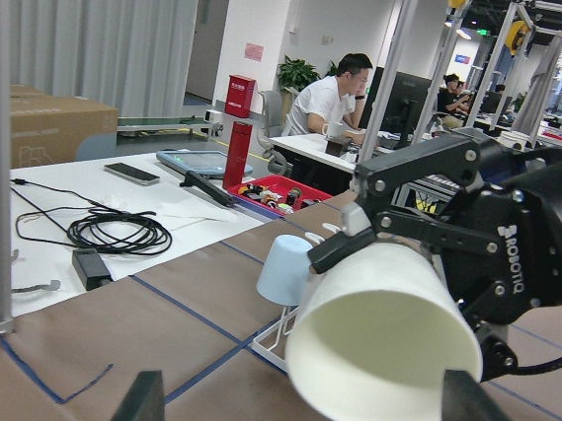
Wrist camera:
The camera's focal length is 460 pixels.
Q1. Assess if point 54,220 is at a larger distance from the camera than point 459,148.
A1. yes

Q2. What is the depth value of point 271,349 in cm? Digits only.
A2. 67.1

Q3. Point 446,245 or point 40,366, farther from camera?
A3. point 40,366

Q4. I'd like to know the distance between point 284,218 and point 40,366. Measure in cm. Digits only.
A4. 71.9

Q5. Camera-wise, point 284,218 or point 257,354, which is closer?
A5. point 257,354

